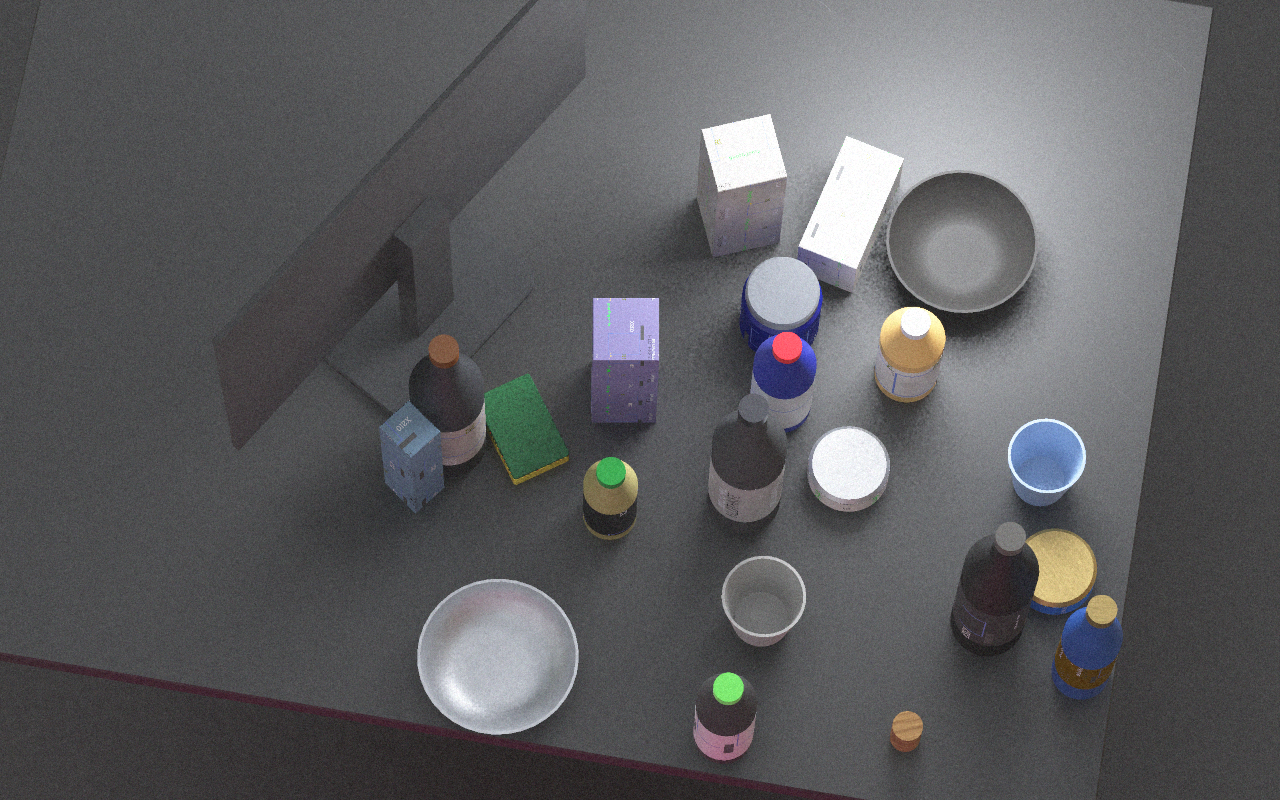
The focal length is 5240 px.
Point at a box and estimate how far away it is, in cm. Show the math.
Location: (850, 213)
Edges: (821, 279), (877, 149)
Apparent size = √((877 − 821)² + (279 − 149)²) = 142 px
Physical size ≈ 14.9 cm
Distance from the camera = focal length × physical size ÷ apparent size = 5240 × 14.9 ÷ 142 = 549.8 cm
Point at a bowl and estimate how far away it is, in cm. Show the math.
Location: (962, 241)
Edges: (909, 189), (1014, 293)
Apparent size = √((1014 − 909)² + (293 − 189)²) = 148 px
Physical size ≈ 15.7 cm
Distance from the camera = focal length × physical size ÷ apparent size = 5240 × 15.7 ÷ 148 = 555.9 cm
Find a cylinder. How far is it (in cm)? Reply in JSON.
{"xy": [906, 731], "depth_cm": 532.9}
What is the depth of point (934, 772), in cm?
536.2
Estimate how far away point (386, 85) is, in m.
5.59
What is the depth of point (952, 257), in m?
5.53
